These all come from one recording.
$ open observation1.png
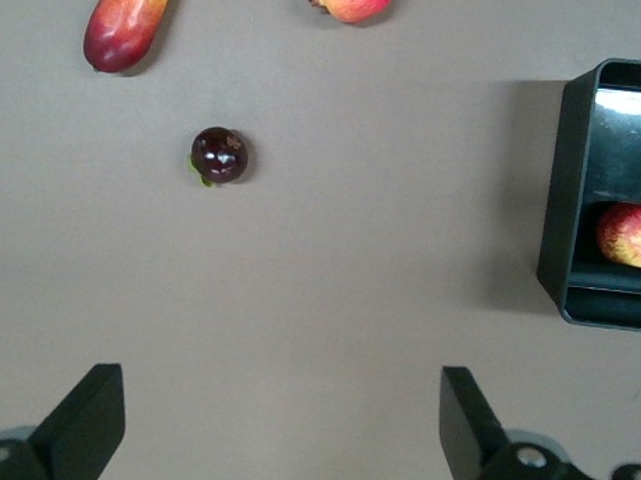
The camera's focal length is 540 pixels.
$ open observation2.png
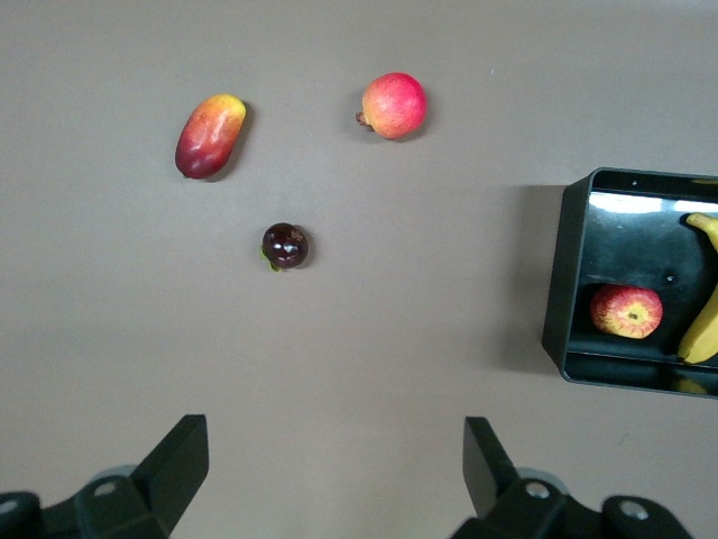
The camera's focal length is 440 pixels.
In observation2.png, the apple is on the right.
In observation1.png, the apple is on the right.
